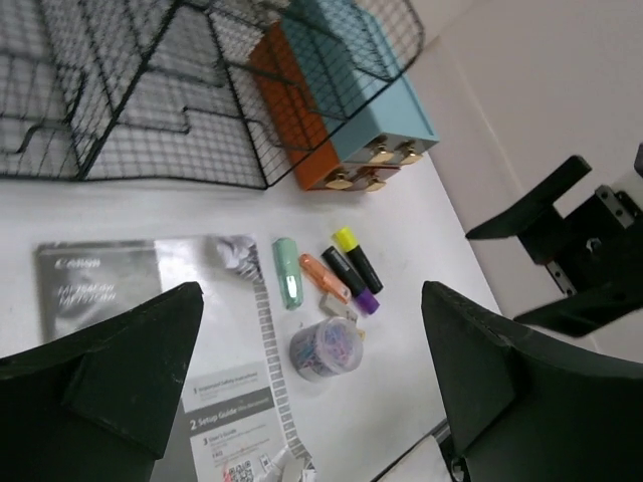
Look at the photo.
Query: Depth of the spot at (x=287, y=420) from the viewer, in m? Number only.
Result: 0.389
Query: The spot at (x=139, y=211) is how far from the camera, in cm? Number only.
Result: 37.4
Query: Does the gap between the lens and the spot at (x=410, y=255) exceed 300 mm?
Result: yep
